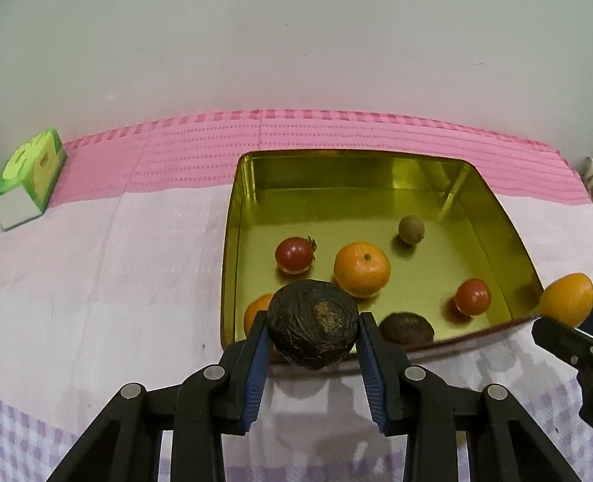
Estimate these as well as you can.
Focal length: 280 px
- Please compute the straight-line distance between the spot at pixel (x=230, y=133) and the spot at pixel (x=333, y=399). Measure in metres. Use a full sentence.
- Measured point to point, the spot at pixel (x=230, y=133) and the spot at pixel (x=333, y=399) are 0.320 m apart.
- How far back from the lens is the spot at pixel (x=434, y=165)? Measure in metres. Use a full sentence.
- The depth of the spot at pixel (x=434, y=165) is 0.255 m.
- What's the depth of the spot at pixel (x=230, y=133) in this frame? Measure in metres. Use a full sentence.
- The distance between the lens and the spot at pixel (x=230, y=133) is 0.340 m.
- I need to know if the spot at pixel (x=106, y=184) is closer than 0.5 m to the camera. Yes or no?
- Yes
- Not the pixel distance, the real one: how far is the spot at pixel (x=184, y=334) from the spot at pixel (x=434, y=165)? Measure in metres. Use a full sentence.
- The segment joining the spot at pixel (x=184, y=334) and the spot at pixel (x=434, y=165) has a length of 0.273 m.
